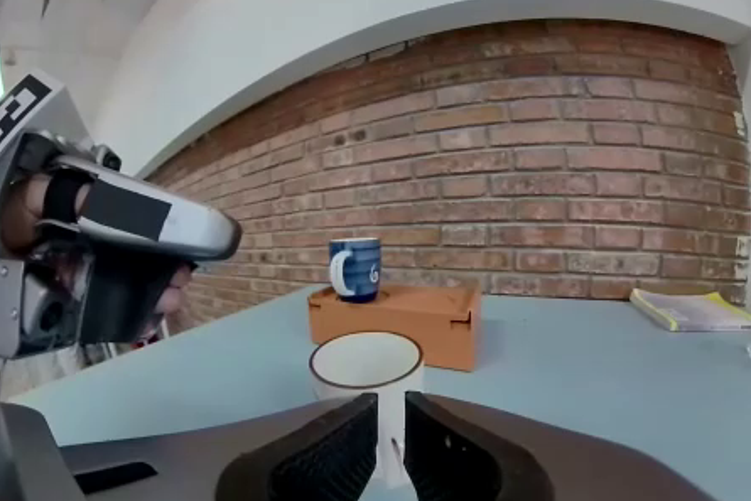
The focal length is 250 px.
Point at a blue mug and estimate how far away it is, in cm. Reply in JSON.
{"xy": [356, 257], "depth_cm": 33.8}
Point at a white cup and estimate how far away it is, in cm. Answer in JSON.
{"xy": [336, 361], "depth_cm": 18.4}
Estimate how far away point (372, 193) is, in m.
0.682
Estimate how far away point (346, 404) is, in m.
0.098
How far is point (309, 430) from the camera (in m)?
0.073
